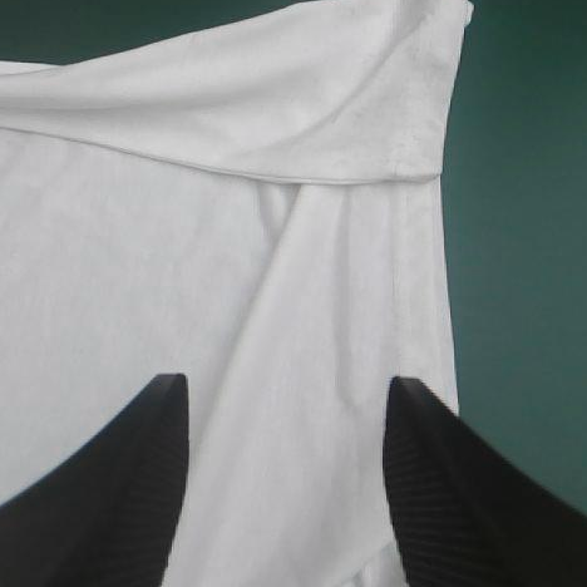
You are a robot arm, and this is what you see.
is the T-shirt at x=207, y=205 on the gripper's right side
Format: JSON Answer: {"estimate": false}
How far ahead of the fingertips is the T-shirt at x=207, y=205, measured along the gripper's pointing direction? Answer in cm. Format: JSON Answer: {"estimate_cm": 23.4}
